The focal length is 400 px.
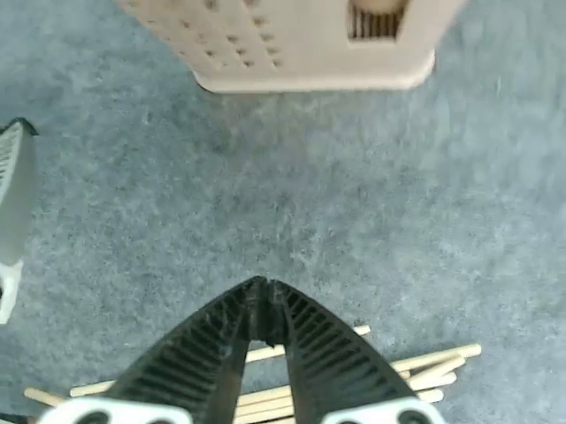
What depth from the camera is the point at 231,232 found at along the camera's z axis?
24.1 cm

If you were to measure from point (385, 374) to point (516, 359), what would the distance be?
0.573 feet

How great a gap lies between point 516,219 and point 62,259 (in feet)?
0.896

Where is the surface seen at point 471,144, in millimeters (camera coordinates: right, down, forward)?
(100, -38, 225)

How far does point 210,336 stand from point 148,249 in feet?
0.544

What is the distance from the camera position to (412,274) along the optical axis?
22.6 cm

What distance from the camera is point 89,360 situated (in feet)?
0.820

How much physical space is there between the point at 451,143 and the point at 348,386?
17.9 cm

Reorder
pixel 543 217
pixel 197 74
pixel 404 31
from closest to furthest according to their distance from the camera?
pixel 404 31 → pixel 543 217 → pixel 197 74

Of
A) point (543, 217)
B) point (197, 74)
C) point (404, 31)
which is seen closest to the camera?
point (404, 31)

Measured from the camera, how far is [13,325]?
0.258 meters

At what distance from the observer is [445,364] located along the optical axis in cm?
22.0

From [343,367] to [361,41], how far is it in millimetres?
143

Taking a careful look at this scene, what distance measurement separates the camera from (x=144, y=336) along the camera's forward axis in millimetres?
246

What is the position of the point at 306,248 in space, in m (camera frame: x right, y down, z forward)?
(0.008, 0.021, 0.234)

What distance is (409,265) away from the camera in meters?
0.226

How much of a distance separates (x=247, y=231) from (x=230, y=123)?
0.067 meters

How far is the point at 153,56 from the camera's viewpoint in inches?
9.90

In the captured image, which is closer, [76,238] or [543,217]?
[543,217]

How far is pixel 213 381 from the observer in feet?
0.276

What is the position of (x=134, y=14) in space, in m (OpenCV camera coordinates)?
(-0.062, -0.078, 0.157)

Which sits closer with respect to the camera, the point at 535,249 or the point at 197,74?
the point at 535,249

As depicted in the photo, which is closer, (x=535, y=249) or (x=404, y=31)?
(x=404, y=31)
